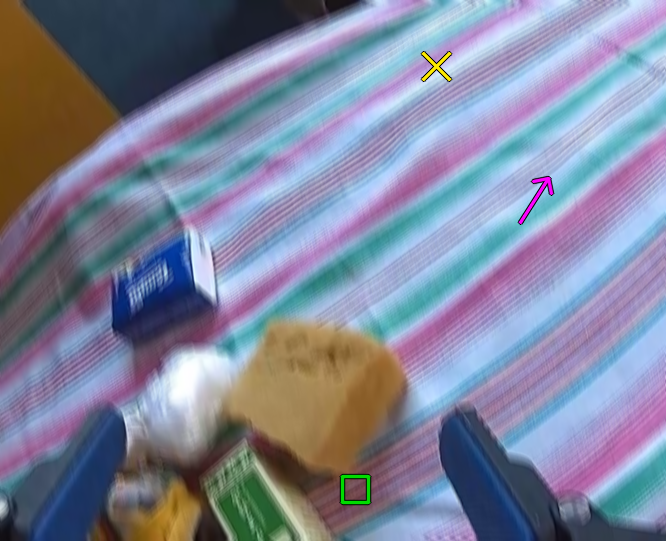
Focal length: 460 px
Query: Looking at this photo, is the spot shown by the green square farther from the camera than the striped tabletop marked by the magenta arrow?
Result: No
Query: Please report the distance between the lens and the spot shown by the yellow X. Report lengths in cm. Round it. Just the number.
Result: 33
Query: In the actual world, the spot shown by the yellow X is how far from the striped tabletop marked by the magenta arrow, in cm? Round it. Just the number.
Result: 14
